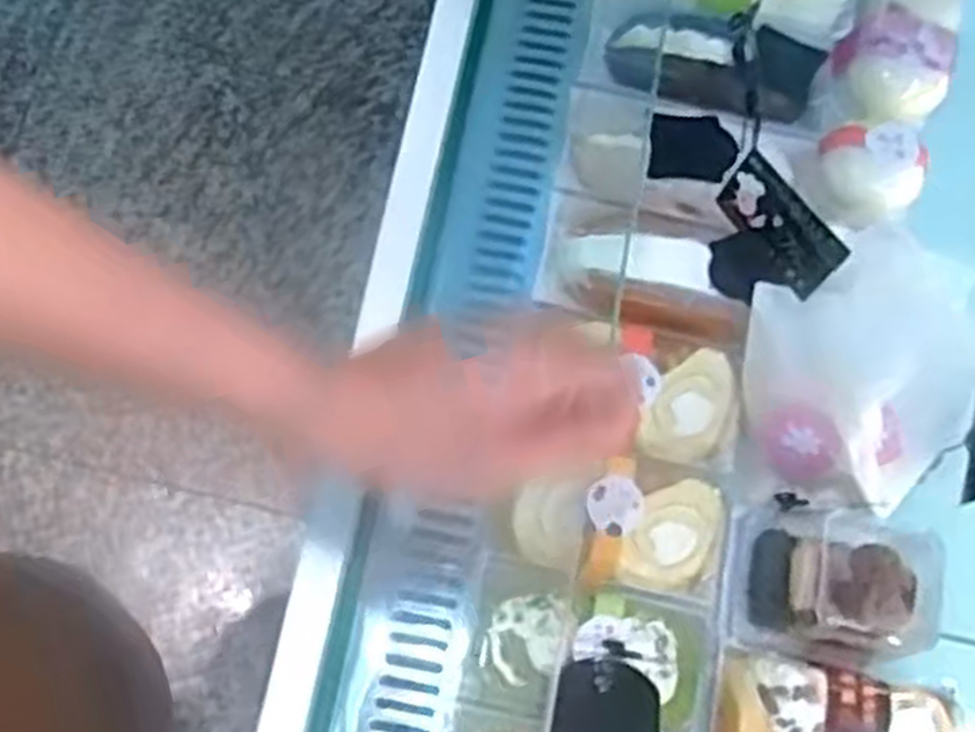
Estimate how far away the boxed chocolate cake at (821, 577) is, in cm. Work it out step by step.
Opposite edges: (727, 584), (944, 584)
Real span ≈ 13.7 cm
Apparent span = 944 - 727 = 217 px
Focal length ≈ 1050 px
Depth = focal length · real span / apparent span = 1050 · 13.7 / 217 = 66.3 cm
